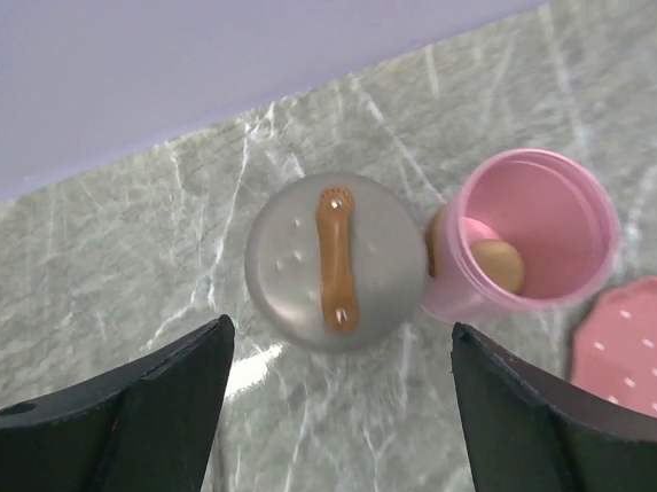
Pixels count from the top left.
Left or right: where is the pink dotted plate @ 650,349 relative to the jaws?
I'd say right.
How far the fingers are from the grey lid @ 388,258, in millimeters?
The grey lid is 117 millimetres away.
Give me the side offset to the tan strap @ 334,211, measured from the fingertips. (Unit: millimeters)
10 millimetres left to line up with the tan strap @ 334,211.
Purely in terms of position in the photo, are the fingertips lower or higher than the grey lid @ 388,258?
The fingertips are lower in the photo.
